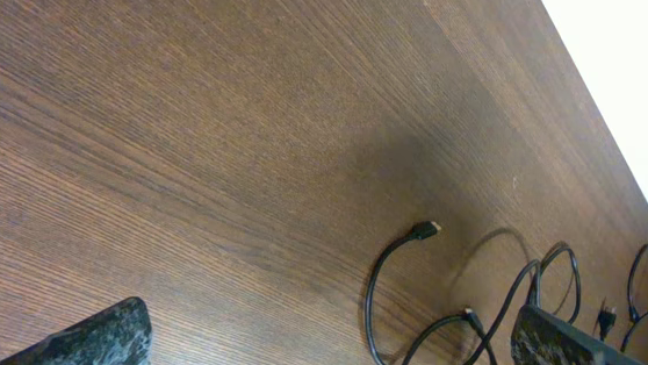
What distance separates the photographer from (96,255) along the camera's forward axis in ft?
0.772

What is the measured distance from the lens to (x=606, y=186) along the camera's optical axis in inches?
22.81

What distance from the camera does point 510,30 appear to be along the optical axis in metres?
0.418

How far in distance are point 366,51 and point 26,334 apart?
305 mm

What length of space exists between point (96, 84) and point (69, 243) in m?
0.096

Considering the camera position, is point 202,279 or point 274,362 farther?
point 274,362

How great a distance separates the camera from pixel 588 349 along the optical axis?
0.068 metres

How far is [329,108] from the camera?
1.014 ft

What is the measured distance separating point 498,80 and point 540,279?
0.281 meters

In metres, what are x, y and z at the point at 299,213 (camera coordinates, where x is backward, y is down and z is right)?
(-0.304, 0.025, -0.020)

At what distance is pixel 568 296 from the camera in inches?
21.65

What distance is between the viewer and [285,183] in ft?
0.968

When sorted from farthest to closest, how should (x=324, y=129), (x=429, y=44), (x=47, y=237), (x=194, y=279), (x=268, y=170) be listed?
(x=429, y=44)
(x=324, y=129)
(x=268, y=170)
(x=194, y=279)
(x=47, y=237)

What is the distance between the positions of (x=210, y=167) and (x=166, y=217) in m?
0.044

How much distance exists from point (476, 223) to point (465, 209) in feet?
0.092

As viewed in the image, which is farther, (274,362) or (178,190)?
(274,362)

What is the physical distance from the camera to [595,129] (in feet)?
1.780

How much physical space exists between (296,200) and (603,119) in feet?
1.714

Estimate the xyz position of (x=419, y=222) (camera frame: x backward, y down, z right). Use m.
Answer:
(-0.374, 0.040, 0.096)

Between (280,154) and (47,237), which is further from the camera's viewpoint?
(280,154)

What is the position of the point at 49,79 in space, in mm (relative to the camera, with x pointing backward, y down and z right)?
(-216, -57, -154)

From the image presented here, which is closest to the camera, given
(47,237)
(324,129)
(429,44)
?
(47,237)

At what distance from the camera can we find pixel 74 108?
8.79 inches
